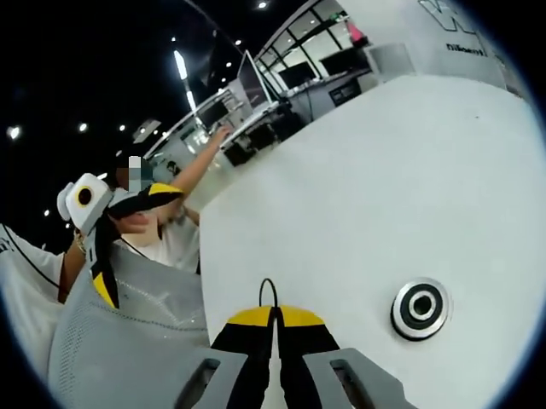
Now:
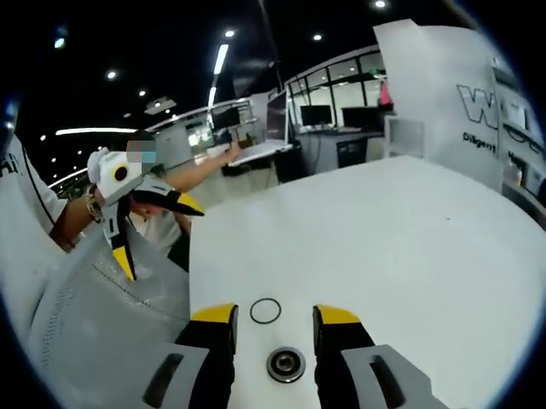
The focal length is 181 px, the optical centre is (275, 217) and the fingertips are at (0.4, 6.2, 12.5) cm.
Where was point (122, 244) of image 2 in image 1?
[99, 270]
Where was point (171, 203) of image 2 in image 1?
[145, 200]
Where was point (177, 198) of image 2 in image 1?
[147, 191]
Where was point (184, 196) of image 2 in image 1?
[157, 186]
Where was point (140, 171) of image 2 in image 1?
[105, 186]
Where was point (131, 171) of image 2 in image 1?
[95, 189]
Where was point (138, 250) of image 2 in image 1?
[133, 270]
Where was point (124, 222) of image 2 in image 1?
[109, 247]
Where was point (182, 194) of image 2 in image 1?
[155, 185]
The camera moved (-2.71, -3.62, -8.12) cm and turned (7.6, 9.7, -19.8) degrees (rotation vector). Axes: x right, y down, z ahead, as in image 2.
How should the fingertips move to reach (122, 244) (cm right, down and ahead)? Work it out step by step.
In image 1: (99, 270)
Lens distortion: too large to triangulate
Estimated depth ≈ 17.4 cm
Right of the camera ≈ -20.3 cm
Down from the camera ≈ 3.5 cm
From the fingertips = (right, down, depth) − fingertips = (-20.3, 3.5, 17.4) − (0.4, 6.2, 12.5) = (-20.7, -2.7, 4.9) cm
Is that point where the fingertips would close? no
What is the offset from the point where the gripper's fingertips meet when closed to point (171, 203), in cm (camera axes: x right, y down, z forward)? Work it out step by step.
In image 1: (145, 200)
Lens distortion: too large to triangulate
Estimated depth ≈ 24.3 cm
Right of the camera ≈ -15.9 cm
Down from the camera ≈ -2.3 cm
From the fingertips = (right, down, depth) − fingertips = (-15.9, -2.3, 24.3) − (0.4, 6.2, 12.5) = (-16.3, -8.5, 11.8) cm
Is that point where the fingertips would close? no
